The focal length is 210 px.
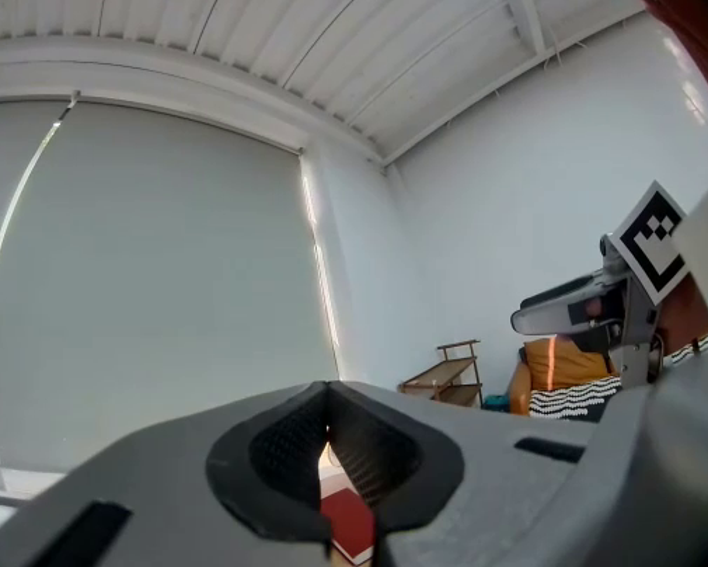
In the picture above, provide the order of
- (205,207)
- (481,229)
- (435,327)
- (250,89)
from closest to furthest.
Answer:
(205,207) < (250,89) < (481,229) < (435,327)

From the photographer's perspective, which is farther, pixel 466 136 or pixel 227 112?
pixel 466 136

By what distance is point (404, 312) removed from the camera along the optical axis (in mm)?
1630

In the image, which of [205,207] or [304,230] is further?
[304,230]

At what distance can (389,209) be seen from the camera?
201.9 centimetres

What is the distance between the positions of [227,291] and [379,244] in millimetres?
1150

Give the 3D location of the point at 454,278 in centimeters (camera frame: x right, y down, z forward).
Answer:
(90.9, -4.0, 186.2)

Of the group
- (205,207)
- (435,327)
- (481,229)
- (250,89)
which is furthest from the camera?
(435,327)

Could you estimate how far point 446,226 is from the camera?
1.915 meters

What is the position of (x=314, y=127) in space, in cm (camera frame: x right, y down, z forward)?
(-30.2, -135.4, 155.0)

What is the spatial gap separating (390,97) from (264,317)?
2186 millimetres

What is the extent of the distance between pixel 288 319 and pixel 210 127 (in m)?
1.452

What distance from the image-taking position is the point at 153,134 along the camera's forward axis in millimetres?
754

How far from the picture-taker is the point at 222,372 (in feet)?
2.601

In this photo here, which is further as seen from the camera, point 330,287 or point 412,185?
point 412,185

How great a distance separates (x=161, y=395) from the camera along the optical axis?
58.2 centimetres

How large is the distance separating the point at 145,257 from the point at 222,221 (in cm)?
44.9

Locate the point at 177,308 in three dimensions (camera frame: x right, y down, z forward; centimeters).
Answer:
(-75.4, 11.5, 72.6)

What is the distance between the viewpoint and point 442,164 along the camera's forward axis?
1920 millimetres

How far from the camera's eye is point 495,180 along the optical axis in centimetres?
161.4

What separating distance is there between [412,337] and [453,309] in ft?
1.747

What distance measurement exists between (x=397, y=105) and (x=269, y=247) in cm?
188.2

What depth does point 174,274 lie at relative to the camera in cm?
74.9
